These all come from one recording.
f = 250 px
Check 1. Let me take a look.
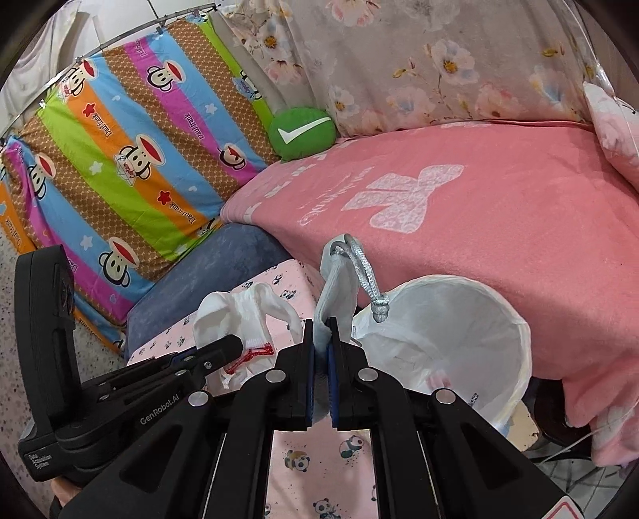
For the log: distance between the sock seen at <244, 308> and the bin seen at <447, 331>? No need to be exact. 0.35 m
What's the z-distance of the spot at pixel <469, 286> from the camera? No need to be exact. 0.29 m
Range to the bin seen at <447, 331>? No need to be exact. 0.37 m
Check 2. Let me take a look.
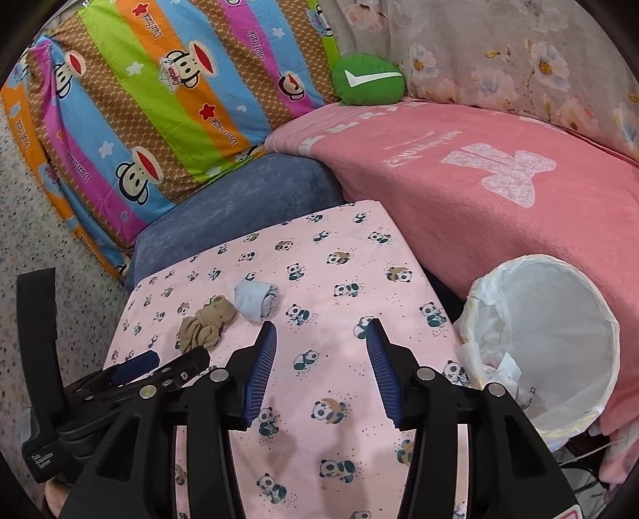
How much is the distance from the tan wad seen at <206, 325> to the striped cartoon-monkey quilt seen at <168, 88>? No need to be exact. 0.85 m
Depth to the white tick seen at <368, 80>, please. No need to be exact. 0.88 m
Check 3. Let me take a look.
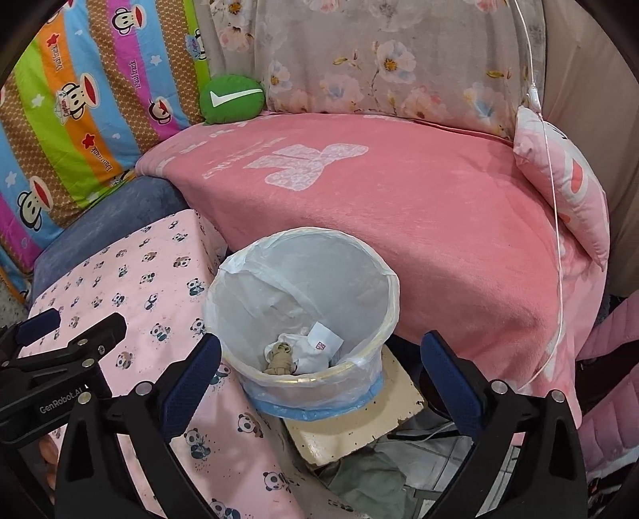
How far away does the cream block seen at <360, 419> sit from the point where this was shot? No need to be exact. 0.40 m
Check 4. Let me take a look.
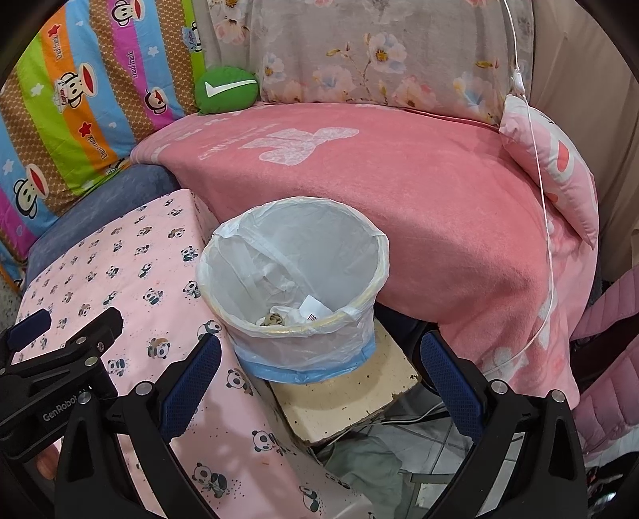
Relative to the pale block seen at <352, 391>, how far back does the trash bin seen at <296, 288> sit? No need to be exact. 0.09 m
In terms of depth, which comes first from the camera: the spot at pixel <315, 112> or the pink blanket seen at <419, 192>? the pink blanket seen at <419, 192>
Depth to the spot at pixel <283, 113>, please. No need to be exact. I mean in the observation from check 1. 1.12 m
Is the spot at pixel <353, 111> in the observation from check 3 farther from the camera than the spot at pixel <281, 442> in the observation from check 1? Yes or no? yes
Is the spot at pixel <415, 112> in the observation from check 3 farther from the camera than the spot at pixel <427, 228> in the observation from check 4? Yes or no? yes
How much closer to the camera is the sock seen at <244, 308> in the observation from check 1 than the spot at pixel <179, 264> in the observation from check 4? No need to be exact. 0.16 m
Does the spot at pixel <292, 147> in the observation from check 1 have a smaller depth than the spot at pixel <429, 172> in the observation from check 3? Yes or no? no
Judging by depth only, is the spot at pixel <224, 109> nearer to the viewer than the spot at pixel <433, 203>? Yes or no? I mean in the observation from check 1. no
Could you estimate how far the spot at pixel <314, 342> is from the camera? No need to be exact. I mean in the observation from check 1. 0.11 m
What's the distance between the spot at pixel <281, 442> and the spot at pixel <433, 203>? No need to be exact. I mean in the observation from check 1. 0.46 m
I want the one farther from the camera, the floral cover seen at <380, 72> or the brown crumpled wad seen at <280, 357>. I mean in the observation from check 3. the floral cover
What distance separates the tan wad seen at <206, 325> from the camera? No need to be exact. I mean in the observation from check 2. 0.32 m
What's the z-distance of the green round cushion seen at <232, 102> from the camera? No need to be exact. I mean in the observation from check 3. 0.97 m
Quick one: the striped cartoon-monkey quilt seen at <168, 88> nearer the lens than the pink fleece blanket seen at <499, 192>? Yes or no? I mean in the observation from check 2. no
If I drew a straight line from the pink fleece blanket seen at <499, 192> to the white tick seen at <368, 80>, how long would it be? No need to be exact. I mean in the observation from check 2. 0.93 m
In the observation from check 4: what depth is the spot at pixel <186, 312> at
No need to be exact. 0.26 m
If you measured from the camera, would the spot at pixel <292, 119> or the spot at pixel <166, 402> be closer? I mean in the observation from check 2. the spot at pixel <166, 402>
